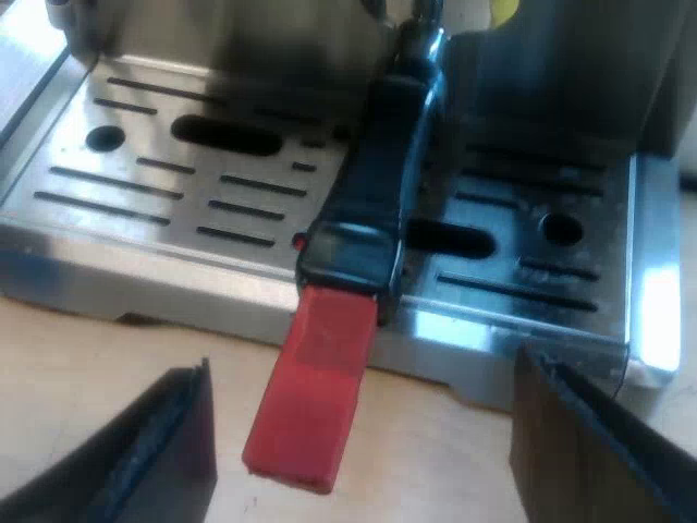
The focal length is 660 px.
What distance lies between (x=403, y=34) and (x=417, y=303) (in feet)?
0.35

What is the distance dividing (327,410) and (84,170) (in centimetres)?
22.0

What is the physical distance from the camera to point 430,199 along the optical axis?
313mm

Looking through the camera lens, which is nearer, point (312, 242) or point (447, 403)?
point (312, 242)

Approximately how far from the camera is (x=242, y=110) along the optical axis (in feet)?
1.11

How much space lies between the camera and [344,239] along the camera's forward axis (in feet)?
0.57

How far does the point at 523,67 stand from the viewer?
307 millimetres

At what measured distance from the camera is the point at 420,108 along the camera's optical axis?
8.09 inches

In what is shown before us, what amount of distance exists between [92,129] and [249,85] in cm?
8.1

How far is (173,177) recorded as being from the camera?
316mm

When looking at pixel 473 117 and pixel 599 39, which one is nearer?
pixel 599 39

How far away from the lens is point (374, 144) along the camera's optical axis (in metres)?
0.20

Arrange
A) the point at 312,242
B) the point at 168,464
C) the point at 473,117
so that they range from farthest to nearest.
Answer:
1. the point at 473,117
2. the point at 312,242
3. the point at 168,464

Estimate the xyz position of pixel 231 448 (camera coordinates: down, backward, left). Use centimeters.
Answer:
(7.9, -30.2, 5.7)

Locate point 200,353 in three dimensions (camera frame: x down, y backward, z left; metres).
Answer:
(0.039, -0.327, 0.077)

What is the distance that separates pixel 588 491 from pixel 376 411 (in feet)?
0.74

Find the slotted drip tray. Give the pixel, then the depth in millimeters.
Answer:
(163,185), 313 millimeters

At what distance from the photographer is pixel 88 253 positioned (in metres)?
0.29
